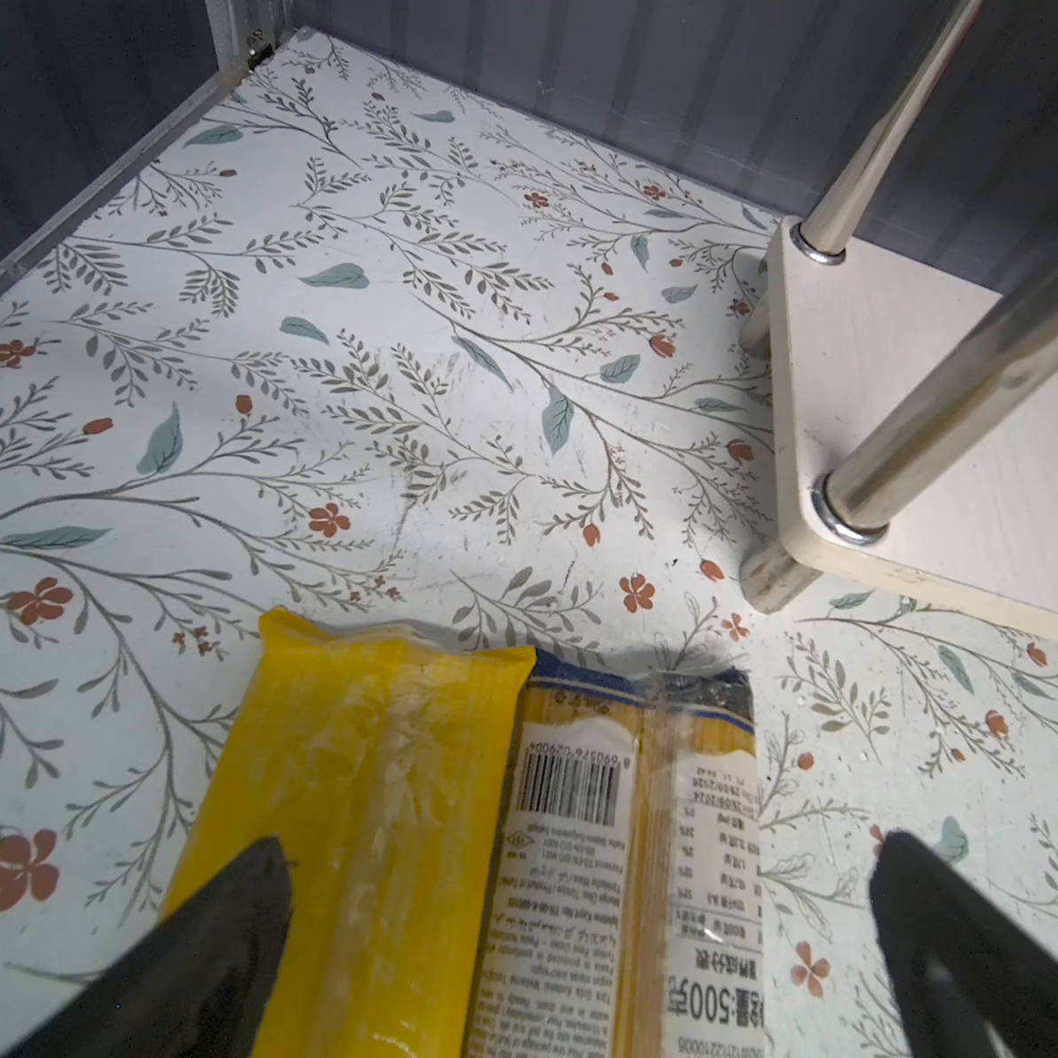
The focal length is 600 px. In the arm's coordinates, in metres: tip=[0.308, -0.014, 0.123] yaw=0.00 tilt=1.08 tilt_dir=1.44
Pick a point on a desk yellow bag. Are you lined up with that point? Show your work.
Desk yellow bag: pixel (365, 755)
Where the gripper would land if lowered straight down: (496, 916)
Gap right in the image ~ -0.042 m
Gap up in the image ~ 0.037 m
Image right, in the arm's axes = (cos(yaw), sin(yaw)) = (cos(0.00), sin(0.00)) = (1.000, 0.000)
Image up, in the arm's axes = (-sin(yaw), cos(yaw)) = (0.000, 1.000)
Move = gap right * image right + gap up * image up = -0.042 * (1.000, 0.000) + 0.037 * (0.000, 1.000) = (-0.042, 0.037) m
Target = tip + move = (0.308, -0.014) + (-0.042, 0.037) = (0.266, 0.023) m
Distance to move = sqrt((-0.042)**2 + 0.037**2) = 0.056 m
Lined up (within 0.02 m)? 0.056 >= 0.02, so no
